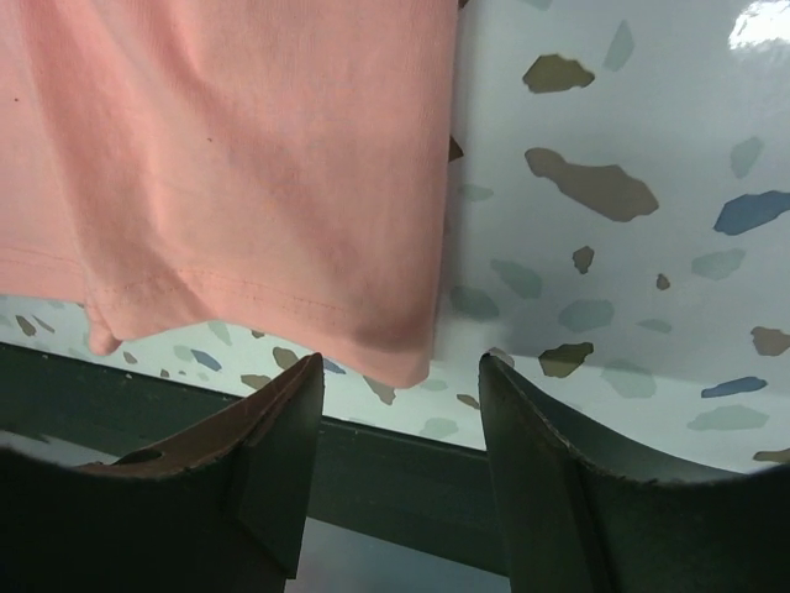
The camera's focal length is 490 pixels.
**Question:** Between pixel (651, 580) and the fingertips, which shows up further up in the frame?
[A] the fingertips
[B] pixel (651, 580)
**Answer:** [A] the fingertips

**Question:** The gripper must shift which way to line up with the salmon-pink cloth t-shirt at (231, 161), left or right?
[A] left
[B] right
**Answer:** [A] left

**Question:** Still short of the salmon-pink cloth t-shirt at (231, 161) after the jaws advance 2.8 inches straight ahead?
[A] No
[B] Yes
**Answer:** [A] No

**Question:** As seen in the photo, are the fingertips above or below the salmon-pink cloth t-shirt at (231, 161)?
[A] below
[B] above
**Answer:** [A] below

